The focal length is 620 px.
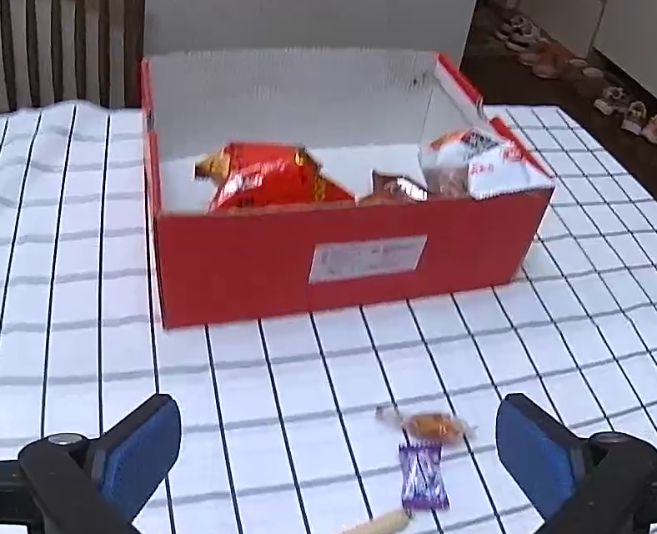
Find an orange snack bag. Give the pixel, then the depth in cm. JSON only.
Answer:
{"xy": [268, 179], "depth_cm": 41.5}

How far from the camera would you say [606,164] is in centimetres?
66.3

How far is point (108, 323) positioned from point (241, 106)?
0.231 meters

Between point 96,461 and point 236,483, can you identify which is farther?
point 236,483

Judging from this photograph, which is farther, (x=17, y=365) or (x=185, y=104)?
(x=185, y=104)

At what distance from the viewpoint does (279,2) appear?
1.220 metres

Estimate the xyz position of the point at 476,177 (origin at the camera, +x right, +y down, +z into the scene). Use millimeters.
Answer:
(100, -60, 410)

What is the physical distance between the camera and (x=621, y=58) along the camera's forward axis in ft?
7.716

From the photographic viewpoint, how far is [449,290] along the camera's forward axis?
47.9 centimetres

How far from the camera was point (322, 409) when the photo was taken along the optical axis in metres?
0.395

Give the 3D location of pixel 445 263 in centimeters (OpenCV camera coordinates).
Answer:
(8.5, -0.3, 44.7)

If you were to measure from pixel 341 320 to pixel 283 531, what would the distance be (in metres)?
0.167

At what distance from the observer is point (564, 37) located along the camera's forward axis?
2.671 metres

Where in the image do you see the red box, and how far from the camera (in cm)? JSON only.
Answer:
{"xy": [347, 267], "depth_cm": 42.0}

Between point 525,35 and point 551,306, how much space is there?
2.598 meters

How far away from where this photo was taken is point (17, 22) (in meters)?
1.046

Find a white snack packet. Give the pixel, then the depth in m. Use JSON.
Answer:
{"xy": [476, 163], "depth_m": 0.417}

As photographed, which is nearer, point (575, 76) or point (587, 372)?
point (587, 372)

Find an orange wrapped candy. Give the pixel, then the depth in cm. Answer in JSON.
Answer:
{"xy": [432, 427], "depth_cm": 37.6}

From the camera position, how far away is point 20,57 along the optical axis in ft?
3.592

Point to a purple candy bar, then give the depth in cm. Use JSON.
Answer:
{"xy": [422, 477], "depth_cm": 35.6}

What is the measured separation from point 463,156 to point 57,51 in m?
0.965
